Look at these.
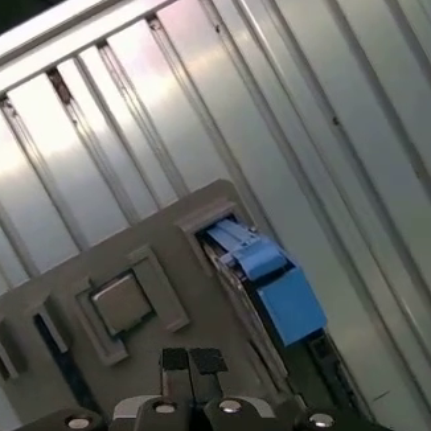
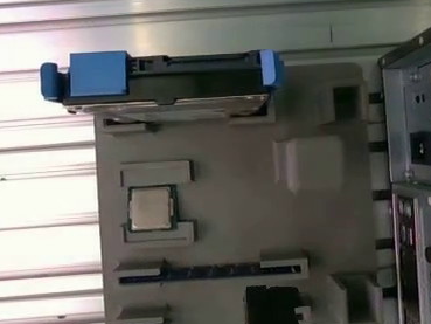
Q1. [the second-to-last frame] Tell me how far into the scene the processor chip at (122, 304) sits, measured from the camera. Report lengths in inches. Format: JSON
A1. {"answer_in": 14.0}

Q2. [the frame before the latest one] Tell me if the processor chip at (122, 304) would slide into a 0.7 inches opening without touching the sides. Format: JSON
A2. {"answer": false}

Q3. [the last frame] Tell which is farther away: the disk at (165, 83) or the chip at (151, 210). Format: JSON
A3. {"answer": "chip"}

